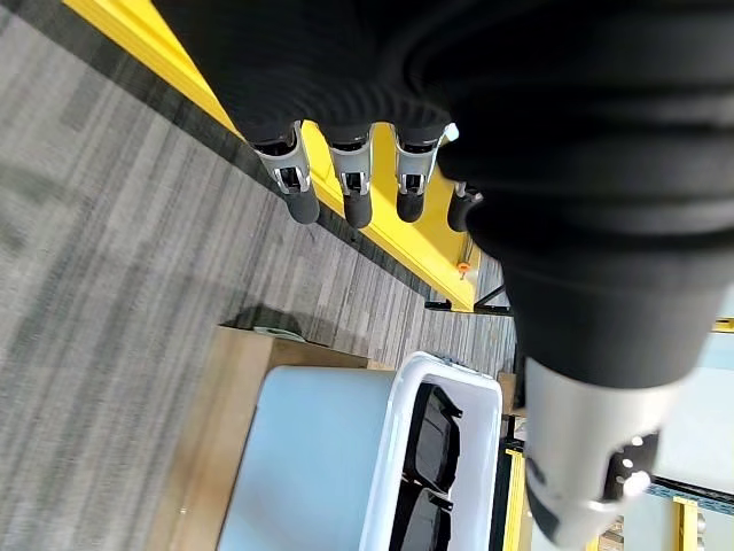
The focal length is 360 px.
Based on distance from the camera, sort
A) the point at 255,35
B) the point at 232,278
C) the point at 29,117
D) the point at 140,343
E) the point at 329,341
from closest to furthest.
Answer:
the point at 255,35, the point at 29,117, the point at 140,343, the point at 232,278, the point at 329,341

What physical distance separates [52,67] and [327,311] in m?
0.691

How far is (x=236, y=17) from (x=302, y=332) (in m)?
0.878

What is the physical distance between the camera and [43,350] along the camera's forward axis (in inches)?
20.76

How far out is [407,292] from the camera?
4.331 feet

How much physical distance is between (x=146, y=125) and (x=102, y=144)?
7.9 cm

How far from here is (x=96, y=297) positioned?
577mm

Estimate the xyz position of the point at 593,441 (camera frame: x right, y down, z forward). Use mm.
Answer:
(40, 26, 65)

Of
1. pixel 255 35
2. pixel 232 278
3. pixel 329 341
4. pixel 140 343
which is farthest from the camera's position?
pixel 329 341

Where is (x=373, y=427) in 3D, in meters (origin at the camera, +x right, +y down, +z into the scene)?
(-0.002, 0.161, 0.440)

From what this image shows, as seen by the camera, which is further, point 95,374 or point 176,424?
point 176,424

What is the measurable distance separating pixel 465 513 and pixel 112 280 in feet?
2.388

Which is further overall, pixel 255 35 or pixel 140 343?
pixel 140 343

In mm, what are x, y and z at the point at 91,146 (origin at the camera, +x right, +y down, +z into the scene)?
(-444, -235, 562)

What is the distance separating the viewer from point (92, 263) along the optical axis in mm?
569

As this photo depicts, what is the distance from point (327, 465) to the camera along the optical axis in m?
0.467

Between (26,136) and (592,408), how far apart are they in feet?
2.397

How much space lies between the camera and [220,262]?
0.733 metres

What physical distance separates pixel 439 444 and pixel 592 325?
21.86 inches

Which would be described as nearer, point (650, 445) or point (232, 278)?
point (650, 445)

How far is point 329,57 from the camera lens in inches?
2.64

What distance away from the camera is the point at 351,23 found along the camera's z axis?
0.195 ft

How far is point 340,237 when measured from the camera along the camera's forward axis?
101.6cm
